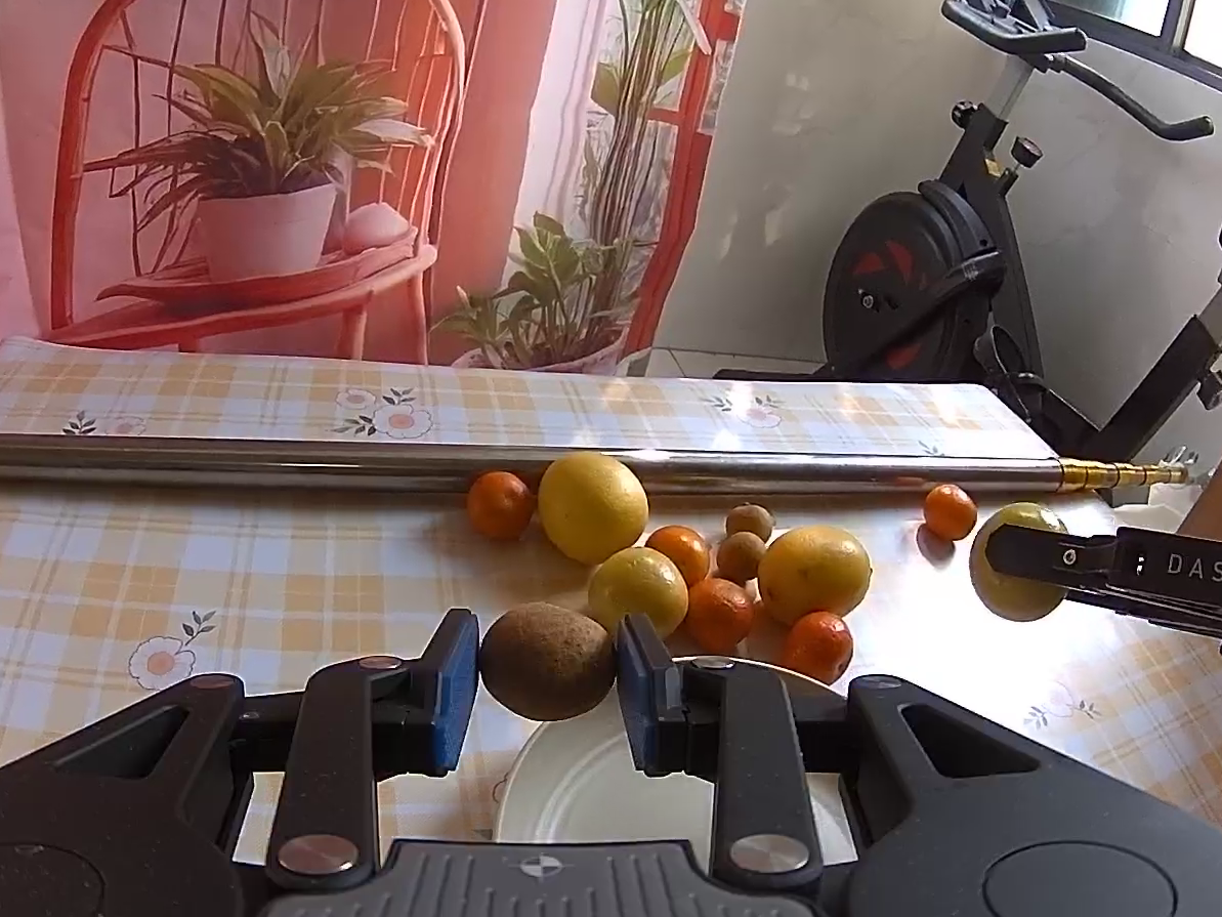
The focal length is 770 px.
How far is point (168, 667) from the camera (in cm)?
30.5
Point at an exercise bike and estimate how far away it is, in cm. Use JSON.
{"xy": [924, 288], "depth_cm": 124.8}
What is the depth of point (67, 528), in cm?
35.6
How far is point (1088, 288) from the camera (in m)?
1.165
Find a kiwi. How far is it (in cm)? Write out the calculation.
Position in the image: (543, 658)
Endpoints: (528, 717), (565, 608)
Size in the image = √((565 - 528)² + (717 - 608)²) = 115 px
Actual size ≈ 2.2 cm
Depth = focal length · actual size / size in the image = 770 · 2.2 / 115 = 14.7 cm
